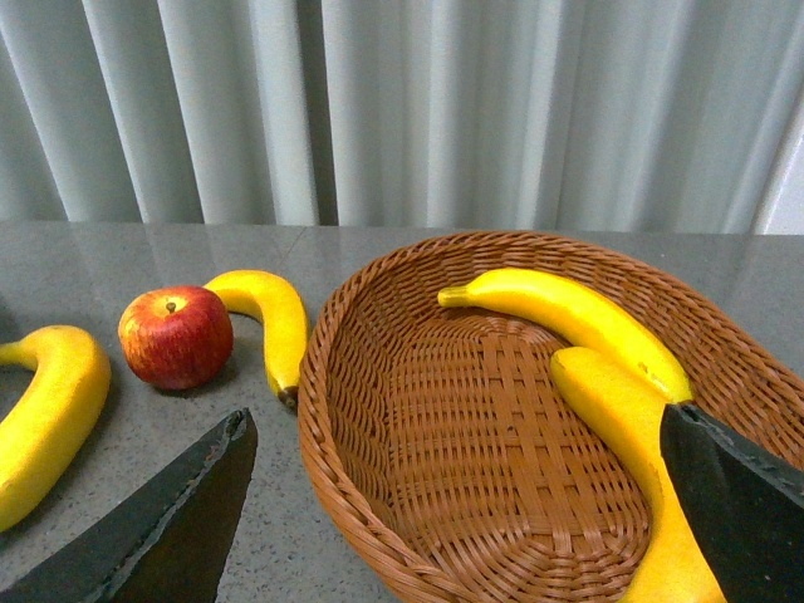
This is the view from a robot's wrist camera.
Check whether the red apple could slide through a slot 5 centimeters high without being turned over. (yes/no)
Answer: no
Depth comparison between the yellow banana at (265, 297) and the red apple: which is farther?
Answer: yellow banana
